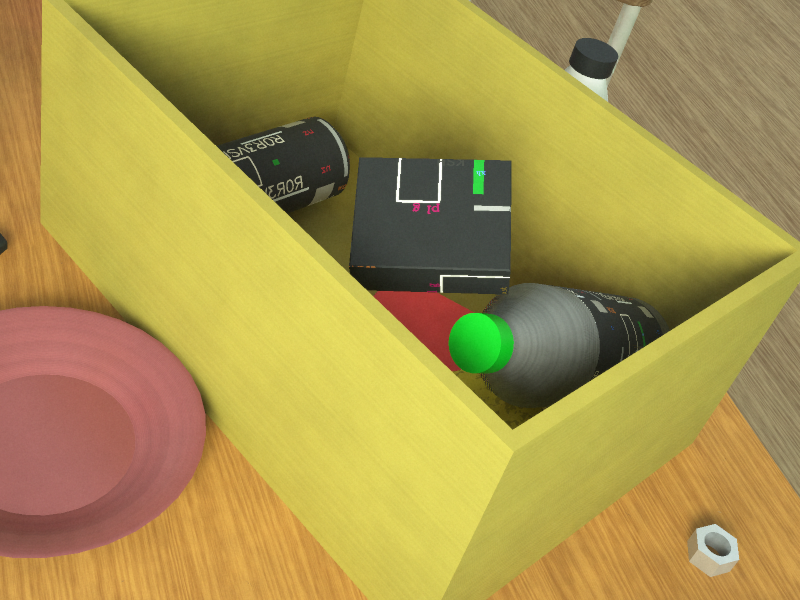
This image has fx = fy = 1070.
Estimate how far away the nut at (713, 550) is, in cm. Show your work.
Actual size ≈ 2.8 cm
Endpoints: (692, 535), (733, 565)
Size in pixels = √((733 - 692)² + (565 - 535)²) = 51 px
Depth = focal length × actual size / size in pixels = 1070 × 2.8 / 51 = 58.7 cm
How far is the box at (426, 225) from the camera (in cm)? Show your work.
Actual size ≈ 8.3 cm
Endpoints: (353, 224), (510, 227)
Size in pixels = √((510 - 353)² + (227 - 224)²) = 157 px
Depth = focal length × actual size / size in pixels = 1070 × 8.3 / 157 = 56.6 cm
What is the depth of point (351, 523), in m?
0.559
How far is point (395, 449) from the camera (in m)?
0.506
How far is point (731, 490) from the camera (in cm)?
69.2
